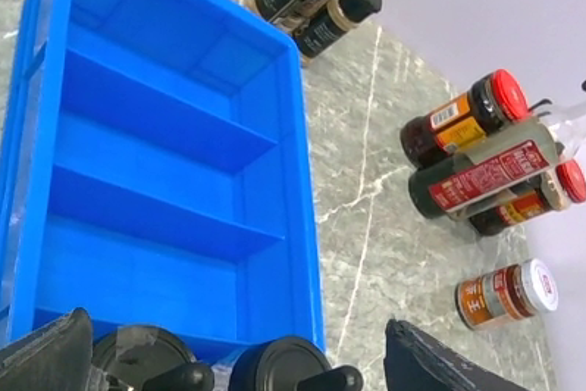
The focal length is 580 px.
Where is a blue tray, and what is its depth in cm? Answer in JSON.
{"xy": [154, 202], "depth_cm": 35.9}
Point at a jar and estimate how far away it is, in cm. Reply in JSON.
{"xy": [514, 293], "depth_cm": 62.5}
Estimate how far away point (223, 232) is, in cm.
40.4
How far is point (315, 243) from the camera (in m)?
0.406
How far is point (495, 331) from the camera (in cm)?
72.5
